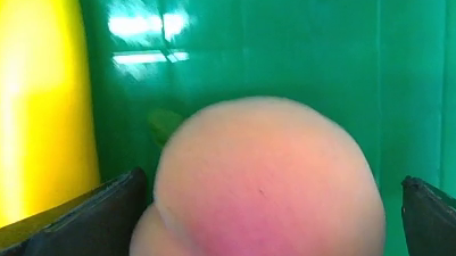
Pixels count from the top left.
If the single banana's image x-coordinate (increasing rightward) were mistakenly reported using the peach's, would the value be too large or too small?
too large
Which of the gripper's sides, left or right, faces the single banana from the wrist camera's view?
left
